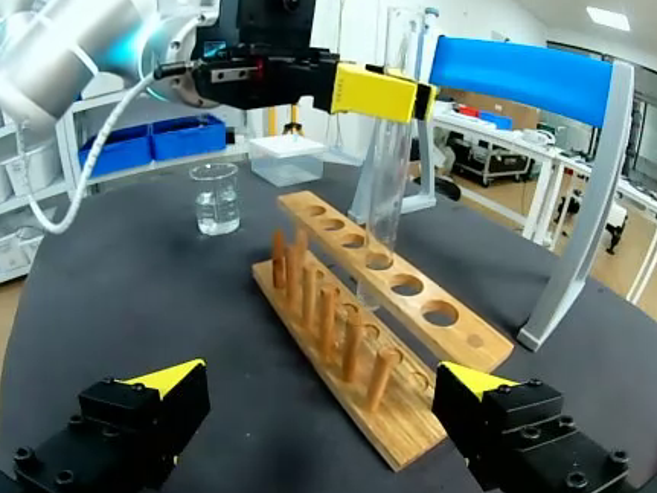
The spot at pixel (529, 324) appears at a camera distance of 253 mm.
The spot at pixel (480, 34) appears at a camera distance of 3045 mm.
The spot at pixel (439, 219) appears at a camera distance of 482 mm.
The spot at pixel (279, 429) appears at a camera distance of 191 mm.
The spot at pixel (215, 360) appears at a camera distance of 238 mm.
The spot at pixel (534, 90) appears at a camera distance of 235 mm.
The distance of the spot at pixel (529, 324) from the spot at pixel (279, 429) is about 236 mm.
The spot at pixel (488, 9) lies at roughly 2925 mm from the camera.
